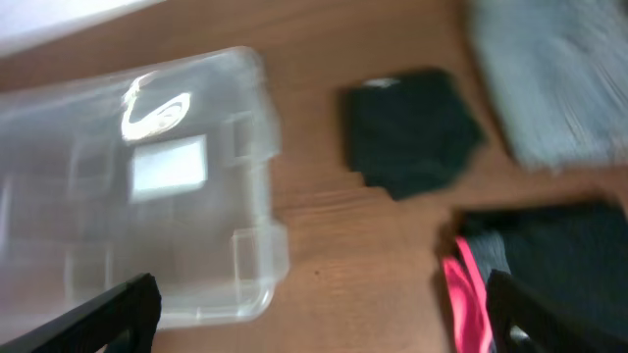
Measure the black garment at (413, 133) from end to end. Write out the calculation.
Real span ≈ 15.8 cm
Endpoints: (347, 147), (474, 122)
Span in the image = sqrt((474 - 347)^2 + (147 - 122)^2) = 129 px
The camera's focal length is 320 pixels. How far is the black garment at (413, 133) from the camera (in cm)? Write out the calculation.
Distance = focal length * real span / span in the image = 320 * 15.8 / 129 = 39.2 cm
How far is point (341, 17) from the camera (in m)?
0.482
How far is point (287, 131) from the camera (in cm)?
46.5
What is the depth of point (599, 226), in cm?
34.8
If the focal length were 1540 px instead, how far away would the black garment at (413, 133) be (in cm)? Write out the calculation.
Distance = focal length * real span / span in the image = 1540 * 15.8 / 129 = 188.6 cm
